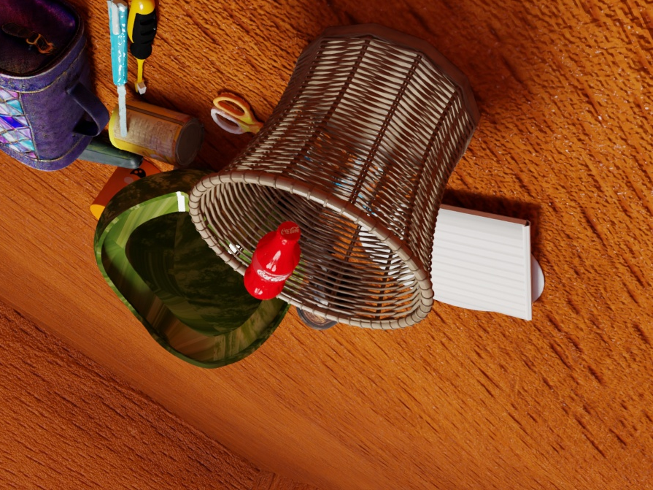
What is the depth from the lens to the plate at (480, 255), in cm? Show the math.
Opposite edges: (431, 258), (544, 279)
True span across the line of sight: about 14.7 cm
Span in the image = sqrt((544 - 431)^2 + (279 - 258)^2) = 115 px
Focal length: about 670 px
Distance = focal length * true span / span in the image = 670 * 14.7 / 115 = 85.6 cm
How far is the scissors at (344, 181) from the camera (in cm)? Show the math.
Opposite edges: (303, 157), (371, 195)
True span across the line of sight: about 9.4 cm
Span in the image = sqrt((371 - 303)^2 + (195 - 157)^2) = 78 px
Distance = focal length * true span / span in the image = 670 * 9.4 / 78 = 80.7 cm
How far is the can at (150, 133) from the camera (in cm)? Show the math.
Opposite edges: (109, 119), (201, 145)
True span across the line of sight: about 12.1 cm
Span in the image = sqrt((201 - 109)^2 + (145 - 119)^2) = 96 px
Distance = focal length * true span / span in the image = 670 * 12.1 / 96 = 84.4 cm
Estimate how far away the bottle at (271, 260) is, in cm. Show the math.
Opposite edges: (296, 223), (251, 295)
True span across the line of sight: about 6.9 cm
Span in the image = sqrt((296 - 251)^2 + (295 - 223)^2) = 85 px
Distance = focal length * true span / span in the image = 670 * 6.9 / 85 = 54.4 cm
